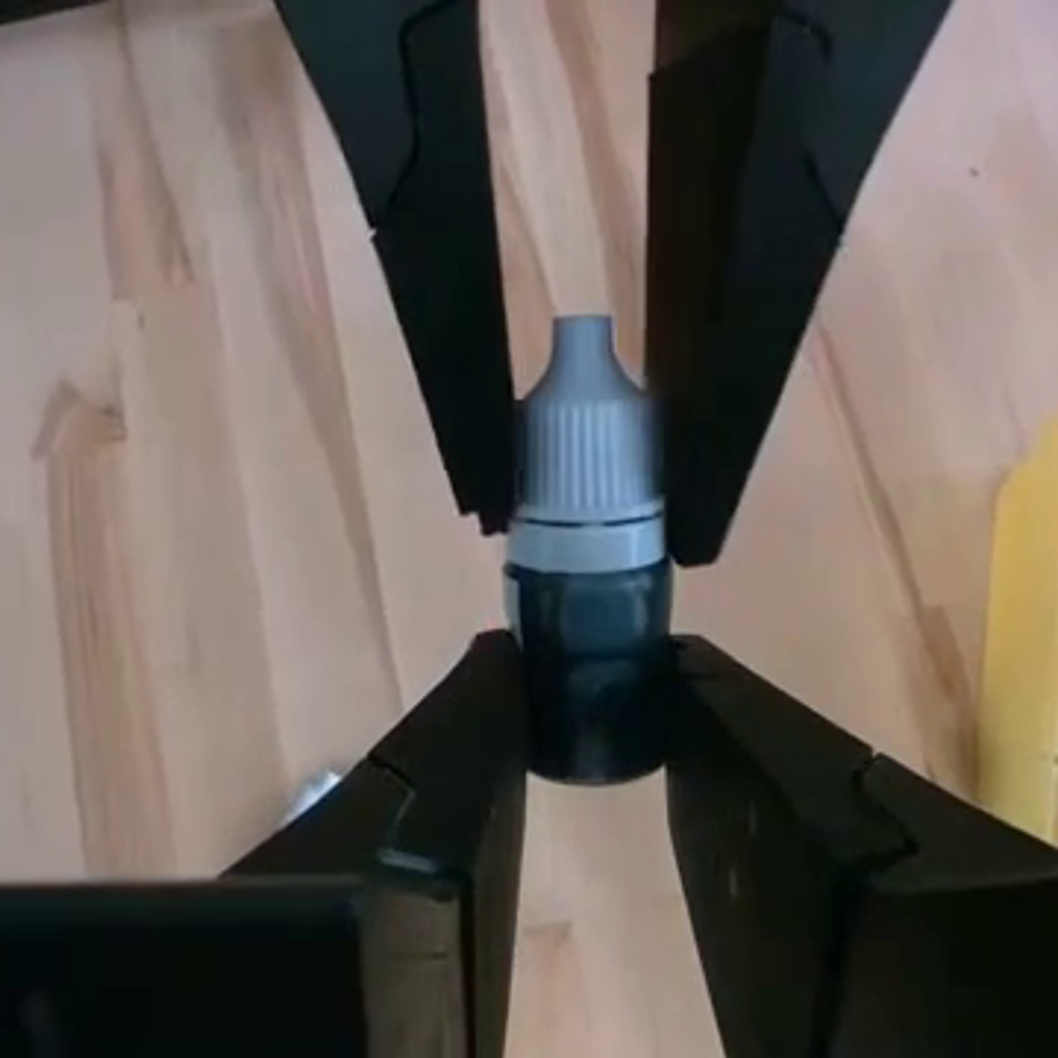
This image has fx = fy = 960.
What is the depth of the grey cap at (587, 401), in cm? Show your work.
True span ≈ 2.1 cm
Opposite edges: (587, 315), (587, 521)
Apparent span = 521 - 315 = 206 px
Distance from the camera = focal length * true span / apparent span = 960 * 2.1 / 206 = 9.8 cm
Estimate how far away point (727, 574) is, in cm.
34.8
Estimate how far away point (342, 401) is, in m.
0.38
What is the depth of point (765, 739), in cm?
8.0
